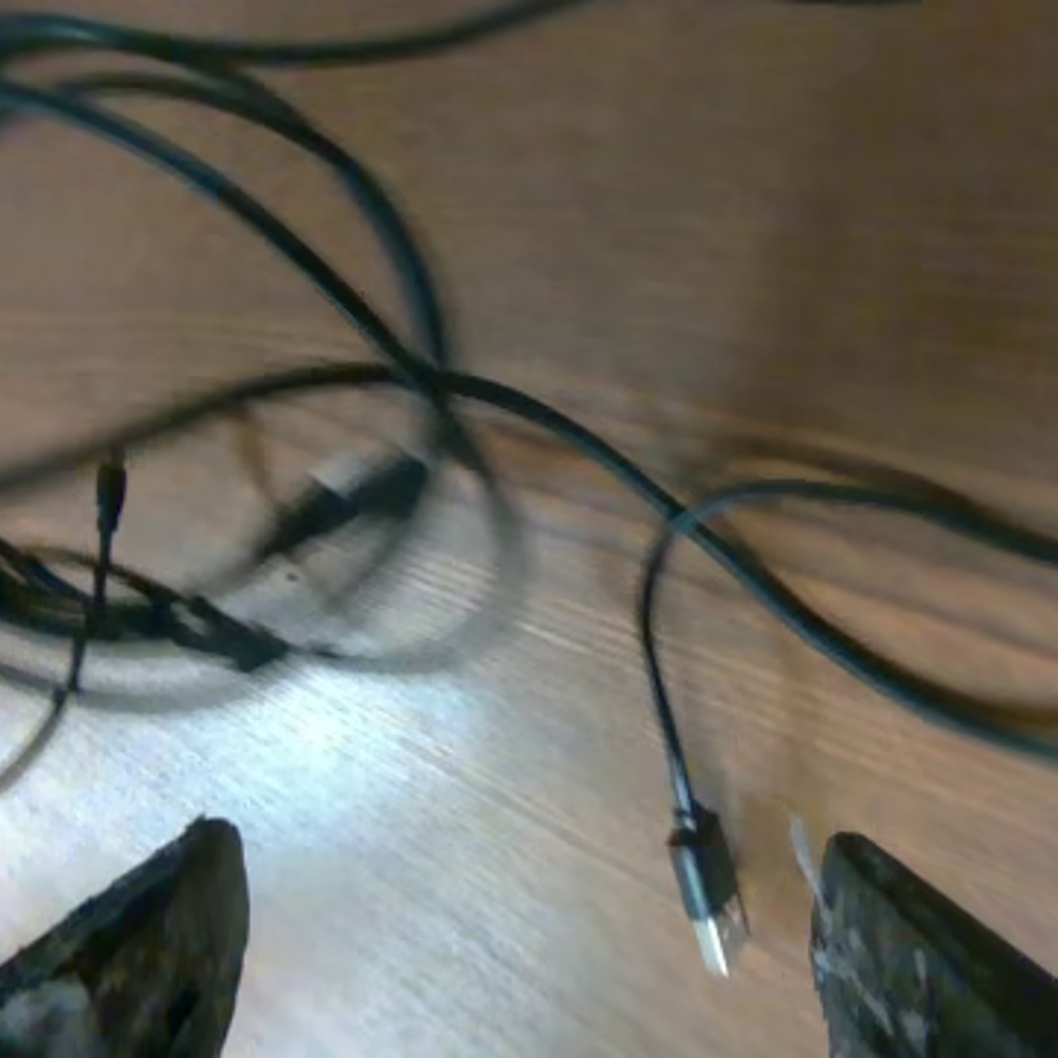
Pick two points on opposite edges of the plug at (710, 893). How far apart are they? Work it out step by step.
Real size ≈ 3.3 cm
Endpoints: (691, 814), (728, 968)
Size in pixels = √((728 − 691)² + (968 − 814)²) = 158 px
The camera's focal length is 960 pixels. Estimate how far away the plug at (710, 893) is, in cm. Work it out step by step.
Depth = focal length × real size / size in pixels = 960 × 3.3 / 158 = 20.1 cm
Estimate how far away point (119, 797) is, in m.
0.367
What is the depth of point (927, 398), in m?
0.169
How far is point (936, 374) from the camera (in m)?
0.169
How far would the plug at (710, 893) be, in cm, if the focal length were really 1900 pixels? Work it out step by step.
Depth = focal length × real size / size in pixels = 1900 × 3.3 / 158 = 39.7 cm
